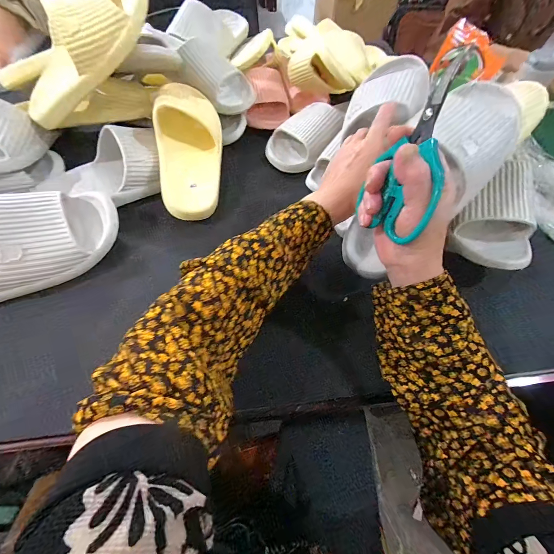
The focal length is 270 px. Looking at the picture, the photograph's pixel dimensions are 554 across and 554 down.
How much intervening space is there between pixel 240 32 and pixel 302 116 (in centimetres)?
28.8

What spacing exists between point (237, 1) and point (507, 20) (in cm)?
99.5

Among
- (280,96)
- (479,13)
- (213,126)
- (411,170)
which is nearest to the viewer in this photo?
(411,170)

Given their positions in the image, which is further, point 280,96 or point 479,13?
point 479,13

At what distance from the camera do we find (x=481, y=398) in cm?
25.0

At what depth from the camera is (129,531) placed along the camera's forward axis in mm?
107

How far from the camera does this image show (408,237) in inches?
9.31

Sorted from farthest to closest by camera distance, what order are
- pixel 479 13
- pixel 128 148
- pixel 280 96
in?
1. pixel 479 13
2. pixel 280 96
3. pixel 128 148

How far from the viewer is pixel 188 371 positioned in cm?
17.9

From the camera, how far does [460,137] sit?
0.296 meters

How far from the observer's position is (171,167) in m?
0.419

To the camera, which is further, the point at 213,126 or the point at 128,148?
the point at 213,126

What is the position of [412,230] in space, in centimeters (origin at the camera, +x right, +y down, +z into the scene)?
(11.5, -3.9, 23.2)

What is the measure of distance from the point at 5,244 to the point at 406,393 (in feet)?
1.515

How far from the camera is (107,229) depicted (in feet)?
1.220

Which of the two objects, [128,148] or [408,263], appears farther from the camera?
[128,148]

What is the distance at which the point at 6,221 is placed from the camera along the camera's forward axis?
12.27 inches

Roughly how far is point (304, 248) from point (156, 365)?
176mm

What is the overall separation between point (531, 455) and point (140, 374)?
327 mm

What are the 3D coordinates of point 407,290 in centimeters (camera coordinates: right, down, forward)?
(12.6, 1.3, 26.5)

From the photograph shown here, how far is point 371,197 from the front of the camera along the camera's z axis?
25.3 centimetres

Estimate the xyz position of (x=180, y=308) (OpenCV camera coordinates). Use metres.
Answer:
(-0.074, 0.024, 0.209)

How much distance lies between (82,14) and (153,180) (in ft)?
0.671
